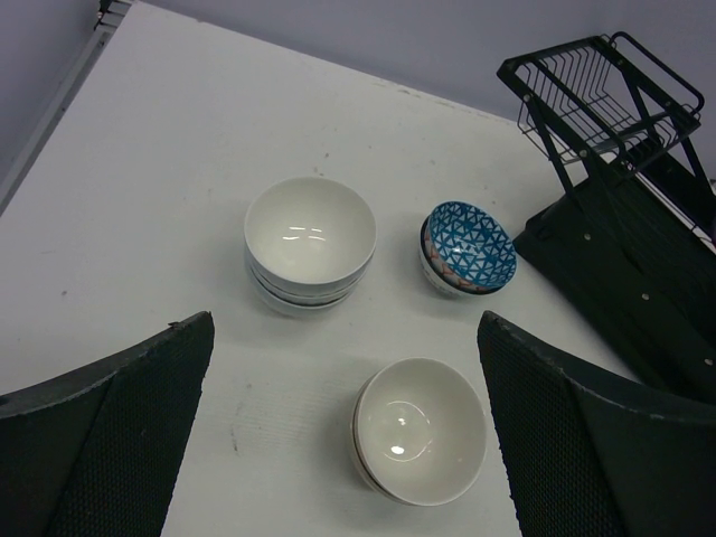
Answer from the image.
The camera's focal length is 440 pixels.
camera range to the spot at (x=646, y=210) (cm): 69.7
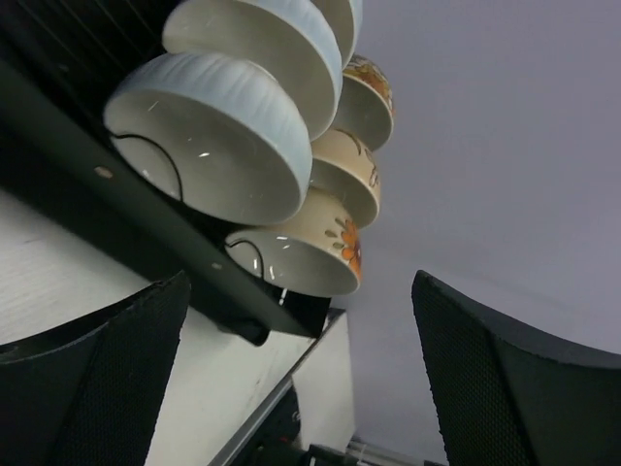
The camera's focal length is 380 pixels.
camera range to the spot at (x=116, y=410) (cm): 9.4
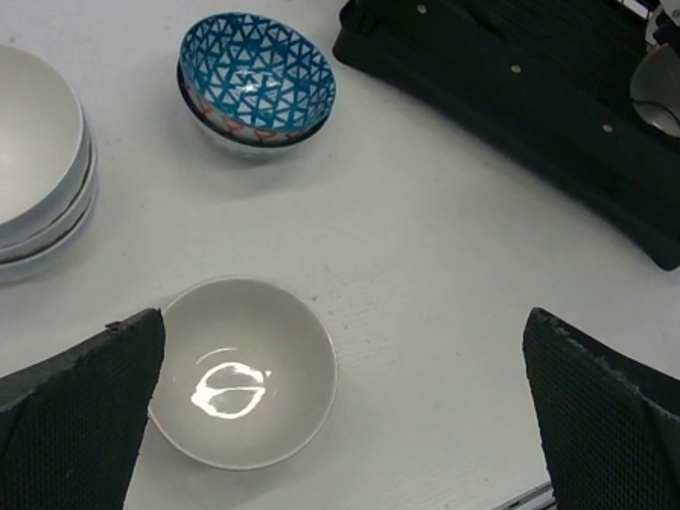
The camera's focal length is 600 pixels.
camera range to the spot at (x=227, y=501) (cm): 37.5
